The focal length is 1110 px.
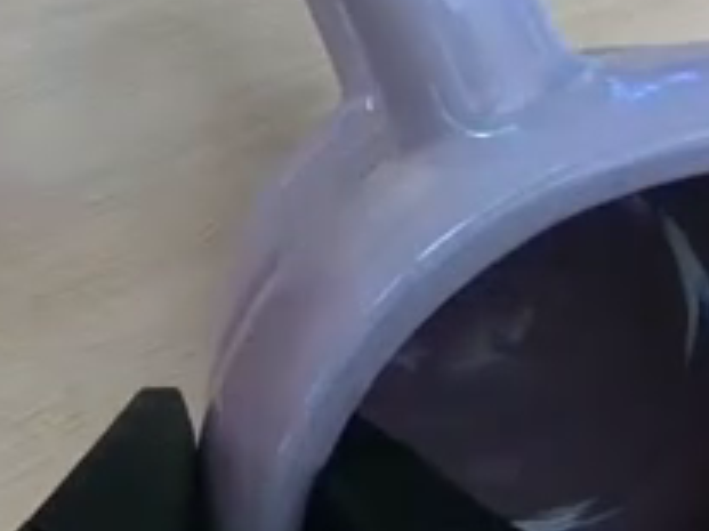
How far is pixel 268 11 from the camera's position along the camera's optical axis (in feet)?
0.661

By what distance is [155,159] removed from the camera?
19.4cm

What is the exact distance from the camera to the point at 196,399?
0.643 feet

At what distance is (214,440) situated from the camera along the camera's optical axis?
0.311 feet

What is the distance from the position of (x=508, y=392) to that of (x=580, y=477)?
14 mm

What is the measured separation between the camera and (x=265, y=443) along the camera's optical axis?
8.8 centimetres

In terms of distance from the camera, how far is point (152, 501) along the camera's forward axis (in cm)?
7.8

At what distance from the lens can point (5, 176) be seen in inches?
7.28

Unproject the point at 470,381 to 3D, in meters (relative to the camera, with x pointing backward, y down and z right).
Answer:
(-0.145, 0.014, 0.013)

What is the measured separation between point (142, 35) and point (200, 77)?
0.042 feet

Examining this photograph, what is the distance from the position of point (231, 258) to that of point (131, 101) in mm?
33

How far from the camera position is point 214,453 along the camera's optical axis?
96 millimetres

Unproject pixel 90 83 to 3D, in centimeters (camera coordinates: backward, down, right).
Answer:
(-19.0, -3.2, -4.6)

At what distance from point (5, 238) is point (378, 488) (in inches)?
4.73

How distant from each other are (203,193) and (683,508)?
0.092 m

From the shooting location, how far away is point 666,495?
14.7 centimetres

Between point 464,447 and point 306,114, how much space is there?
0.079 metres

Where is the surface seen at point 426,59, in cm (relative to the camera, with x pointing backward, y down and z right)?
(-9.3, -1.7, 0.5)
